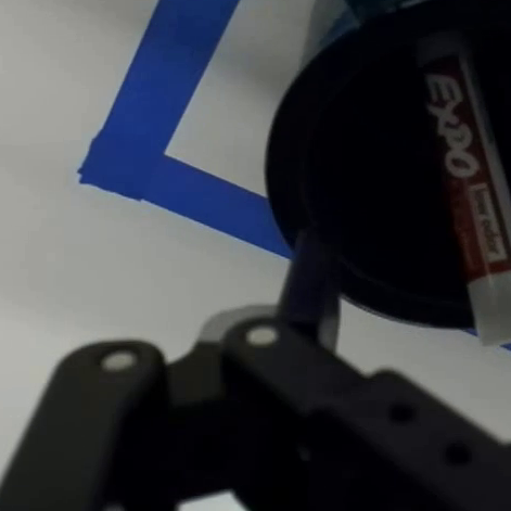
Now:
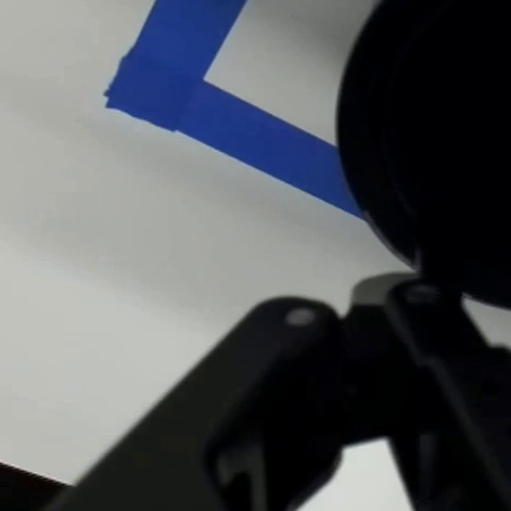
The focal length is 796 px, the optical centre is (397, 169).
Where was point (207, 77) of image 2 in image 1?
[168, 151]
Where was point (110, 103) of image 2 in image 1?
[83, 179]
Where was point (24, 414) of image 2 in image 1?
hidden
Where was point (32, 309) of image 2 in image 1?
[15, 375]
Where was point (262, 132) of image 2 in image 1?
[218, 195]
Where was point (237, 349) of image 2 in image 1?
on the gripper
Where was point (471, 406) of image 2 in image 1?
on the gripper
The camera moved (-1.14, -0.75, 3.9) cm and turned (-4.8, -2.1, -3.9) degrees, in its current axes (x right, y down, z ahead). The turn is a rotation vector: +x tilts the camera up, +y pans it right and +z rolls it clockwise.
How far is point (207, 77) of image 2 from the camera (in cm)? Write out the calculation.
Same point in image 1: (168, 151)
Lens distortion: small
With the camera's turn undone = (168, 151) rotated by (4.8, 2.1, 3.9) degrees = (202, 70)
Shift in y = 70 - 77 = -7 px, too small to triangulate
Depth by eye ≈ 25.9 cm
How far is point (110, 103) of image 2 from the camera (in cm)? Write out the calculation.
Same point in image 1: (83, 179)
Lens distortion: small
With the camera's turn undone = (83, 179) rotated by (4.8, 2.1, 3.9) degrees = (118, 92)
Shift in y = 92 - 103 = -11 px
Pixels from centre = 92 - 169 = -77 px
Depth = (focal length · move down - pixels from centre · move ahead) / shift = (796 · (-0.75) - (-77) · 3.9) / (-11) = (-597 - (-300.3)) / (-11) = -296.7 / (-11) = 27.0 cm
